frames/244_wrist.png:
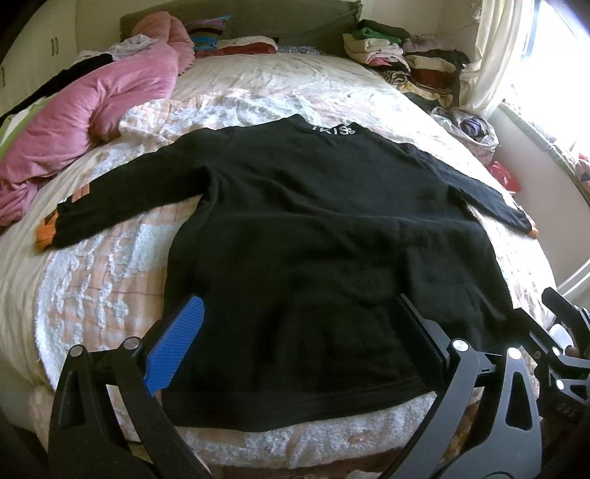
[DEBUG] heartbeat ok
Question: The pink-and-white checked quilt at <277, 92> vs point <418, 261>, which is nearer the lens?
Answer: Point <418, 261>.

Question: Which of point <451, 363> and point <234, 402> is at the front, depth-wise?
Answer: Point <451, 363>.

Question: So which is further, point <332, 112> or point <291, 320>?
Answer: Point <332, 112>.

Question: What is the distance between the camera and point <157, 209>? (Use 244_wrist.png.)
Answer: 0.248 m.

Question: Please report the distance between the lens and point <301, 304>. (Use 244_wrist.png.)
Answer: 0.186 m.

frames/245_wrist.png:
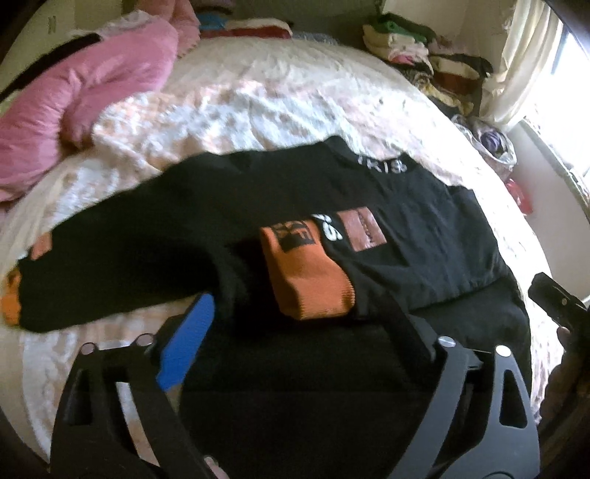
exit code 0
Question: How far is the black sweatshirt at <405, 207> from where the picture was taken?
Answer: 0.260 m.

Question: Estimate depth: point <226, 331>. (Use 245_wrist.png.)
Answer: 0.143 m.

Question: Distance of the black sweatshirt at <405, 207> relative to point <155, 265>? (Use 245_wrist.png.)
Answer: 0.280 m.

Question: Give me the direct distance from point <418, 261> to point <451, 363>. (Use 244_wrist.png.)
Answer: 0.188 m.

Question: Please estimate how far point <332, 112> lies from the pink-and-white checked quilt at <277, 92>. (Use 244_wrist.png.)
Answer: 0.197 m.

